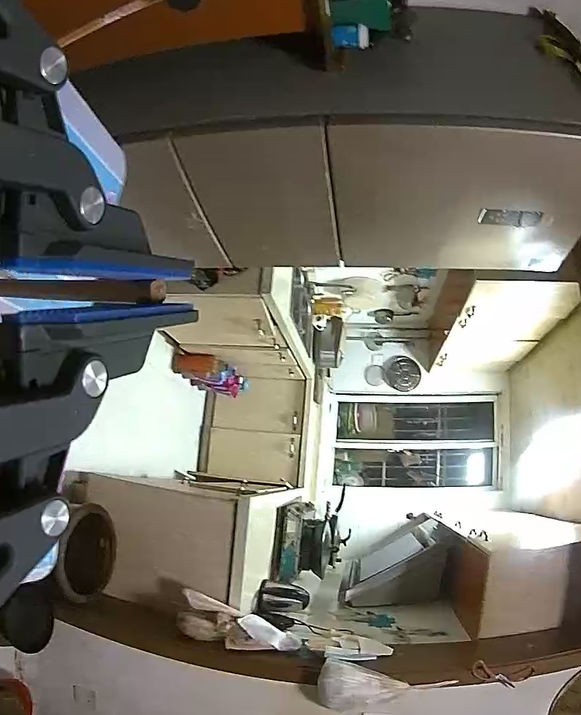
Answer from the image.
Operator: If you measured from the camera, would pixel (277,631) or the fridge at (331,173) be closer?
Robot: the fridge at (331,173)
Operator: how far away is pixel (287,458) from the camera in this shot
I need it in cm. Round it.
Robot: 304 cm
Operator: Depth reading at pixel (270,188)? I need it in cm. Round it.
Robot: 102 cm
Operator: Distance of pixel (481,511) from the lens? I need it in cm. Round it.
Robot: 312 cm
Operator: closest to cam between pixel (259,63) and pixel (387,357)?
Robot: pixel (259,63)
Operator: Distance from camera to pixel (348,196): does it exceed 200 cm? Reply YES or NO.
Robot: NO
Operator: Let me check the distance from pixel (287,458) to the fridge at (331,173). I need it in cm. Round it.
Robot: 237 cm
